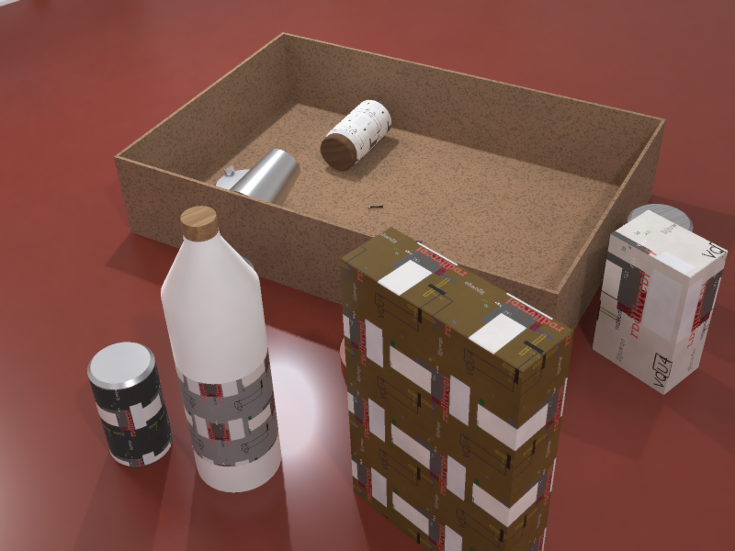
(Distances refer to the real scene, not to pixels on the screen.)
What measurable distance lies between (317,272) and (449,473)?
425 mm

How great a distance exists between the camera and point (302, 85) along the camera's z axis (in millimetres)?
1572

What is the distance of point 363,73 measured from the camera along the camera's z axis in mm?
1499

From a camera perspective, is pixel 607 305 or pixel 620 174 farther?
pixel 620 174

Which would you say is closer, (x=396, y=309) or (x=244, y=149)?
(x=396, y=309)

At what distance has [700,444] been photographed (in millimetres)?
1027

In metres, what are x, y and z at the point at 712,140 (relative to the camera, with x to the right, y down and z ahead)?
(0.517, -0.203, 1.482)

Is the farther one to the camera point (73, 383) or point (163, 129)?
point (163, 129)

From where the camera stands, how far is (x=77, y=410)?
1088 millimetres

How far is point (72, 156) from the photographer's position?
149.7 centimetres

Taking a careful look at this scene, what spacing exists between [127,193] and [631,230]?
2.134ft

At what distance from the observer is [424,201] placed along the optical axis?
137.4 cm

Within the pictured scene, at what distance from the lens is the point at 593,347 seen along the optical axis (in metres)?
1.138

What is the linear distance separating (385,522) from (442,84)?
71.0cm

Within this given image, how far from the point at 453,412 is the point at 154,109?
3.242 ft

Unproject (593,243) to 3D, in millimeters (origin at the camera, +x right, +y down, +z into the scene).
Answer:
(257, -36, 1122)

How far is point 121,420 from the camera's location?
974mm
